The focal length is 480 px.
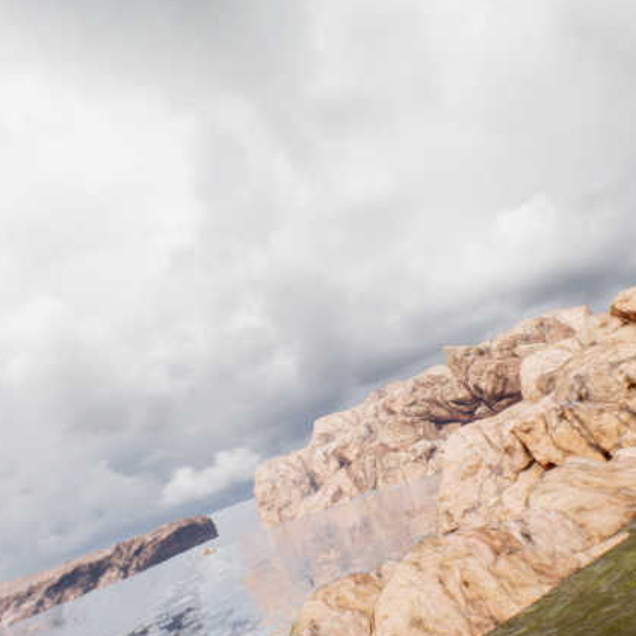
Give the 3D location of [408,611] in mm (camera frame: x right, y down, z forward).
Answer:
(5370, 17341, 26122)

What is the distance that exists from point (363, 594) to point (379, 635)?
1082 inches

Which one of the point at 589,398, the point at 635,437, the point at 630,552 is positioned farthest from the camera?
the point at 589,398

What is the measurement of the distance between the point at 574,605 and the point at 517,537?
11273 mm

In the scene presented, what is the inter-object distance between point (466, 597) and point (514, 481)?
4924cm

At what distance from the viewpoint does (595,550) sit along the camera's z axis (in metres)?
28.3

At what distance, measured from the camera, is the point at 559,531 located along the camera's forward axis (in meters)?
32.5

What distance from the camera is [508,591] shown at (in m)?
26.3

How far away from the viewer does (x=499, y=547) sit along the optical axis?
1164 inches

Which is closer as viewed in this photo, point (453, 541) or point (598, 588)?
point (598, 588)

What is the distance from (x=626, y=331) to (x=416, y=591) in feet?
211

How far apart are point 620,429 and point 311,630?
4442 cm

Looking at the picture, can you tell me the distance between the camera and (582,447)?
58706mm

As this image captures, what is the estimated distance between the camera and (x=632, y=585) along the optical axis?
61.9 feet

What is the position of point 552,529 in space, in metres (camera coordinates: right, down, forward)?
(17.13, 15.55, 32.38)

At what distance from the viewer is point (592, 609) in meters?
18.0

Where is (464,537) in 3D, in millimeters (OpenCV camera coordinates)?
(10076, 15111, 30718)

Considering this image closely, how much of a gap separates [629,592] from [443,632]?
35.2ft

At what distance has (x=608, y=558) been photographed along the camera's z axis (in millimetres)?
24833

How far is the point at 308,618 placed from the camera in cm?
4828

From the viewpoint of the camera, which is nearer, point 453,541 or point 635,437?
point 453,541

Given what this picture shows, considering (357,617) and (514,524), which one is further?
(357,617)

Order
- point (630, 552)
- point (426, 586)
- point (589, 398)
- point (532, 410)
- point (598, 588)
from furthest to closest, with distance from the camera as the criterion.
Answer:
point (532, 410)
point (589, 398)
point (426, 586)
point (630, 552)
point (598, 588)
